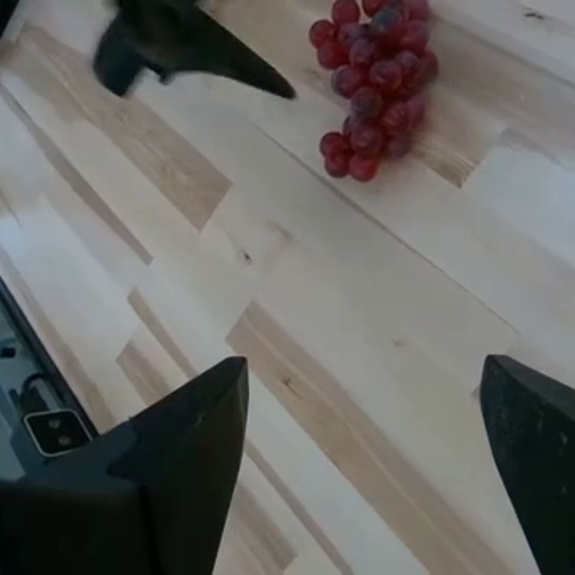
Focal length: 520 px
For the fingers to point straight at the dark red fruit @ (321, 31), how much horizontal and vertical travel is needed? Answer in mm. Digits only. Use signs: + is right and up.
(-11, 95)
If we only count the gripper's forward direction, how far is the dark red fruit @ (321, 31) from the fingertips? Answer in mm. Digits only.
268
